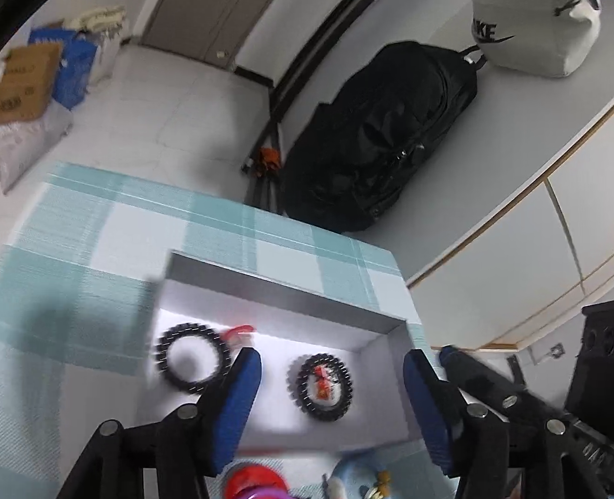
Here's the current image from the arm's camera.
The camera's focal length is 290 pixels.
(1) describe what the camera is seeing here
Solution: A gripper is poised over a checked tabletop with an open box holding two black coiled rings and small red items, and bags and other belongings are in the room behind.
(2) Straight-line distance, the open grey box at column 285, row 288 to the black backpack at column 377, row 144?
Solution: 13.5 inches.
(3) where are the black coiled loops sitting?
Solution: They're inside the open box on the table.
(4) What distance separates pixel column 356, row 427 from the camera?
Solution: 7.6 inches.
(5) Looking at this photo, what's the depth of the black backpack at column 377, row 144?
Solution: 17.0 inches.
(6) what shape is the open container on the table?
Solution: rectangular, with straight sides
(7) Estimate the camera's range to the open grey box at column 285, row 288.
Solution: 7.0 inches.
